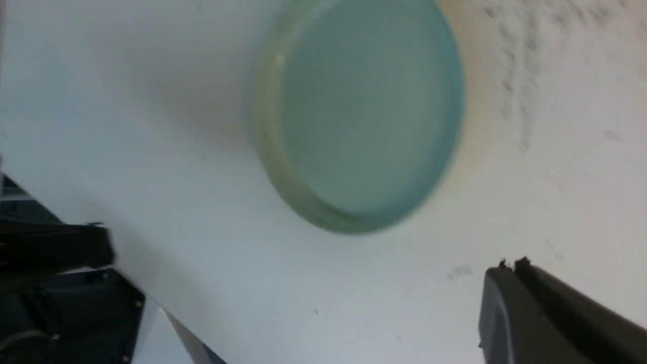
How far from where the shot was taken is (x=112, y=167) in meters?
0.585

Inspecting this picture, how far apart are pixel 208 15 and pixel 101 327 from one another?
14.08 inches

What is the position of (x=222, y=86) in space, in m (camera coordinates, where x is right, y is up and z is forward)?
(-0.112, 0.106, 0.464)

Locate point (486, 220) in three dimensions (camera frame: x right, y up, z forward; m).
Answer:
(0.103, -0.020, 0.310)

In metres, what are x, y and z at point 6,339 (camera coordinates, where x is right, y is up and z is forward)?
(-0.302, -0.138, 0.423)

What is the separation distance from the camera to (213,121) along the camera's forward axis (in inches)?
18.62

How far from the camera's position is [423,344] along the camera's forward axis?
33.4 centimetres

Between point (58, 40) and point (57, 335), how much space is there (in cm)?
43.9

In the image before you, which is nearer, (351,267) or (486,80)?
(486,80)

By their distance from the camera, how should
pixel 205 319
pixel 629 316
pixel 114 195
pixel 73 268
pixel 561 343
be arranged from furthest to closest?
pixel 114 195
pixel 205 319
pixel 73 268
pixel 629 316
pixel 561 343

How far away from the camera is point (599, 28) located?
271 mm

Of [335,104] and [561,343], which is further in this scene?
[335,104]

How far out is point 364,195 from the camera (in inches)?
14.26

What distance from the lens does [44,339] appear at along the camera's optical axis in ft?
1.486

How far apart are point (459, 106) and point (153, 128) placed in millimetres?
369

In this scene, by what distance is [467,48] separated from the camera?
31.8cm

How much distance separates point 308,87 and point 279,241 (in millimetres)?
140

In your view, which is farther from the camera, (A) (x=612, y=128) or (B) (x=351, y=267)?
(B) (x=351, y=267)

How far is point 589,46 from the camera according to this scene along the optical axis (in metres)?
0.275

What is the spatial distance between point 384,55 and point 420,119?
59mm

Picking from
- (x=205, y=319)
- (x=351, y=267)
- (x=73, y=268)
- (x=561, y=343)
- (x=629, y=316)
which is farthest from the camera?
(x=205, y=319)

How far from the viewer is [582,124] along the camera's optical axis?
277 mm

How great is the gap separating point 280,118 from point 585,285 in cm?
27.4
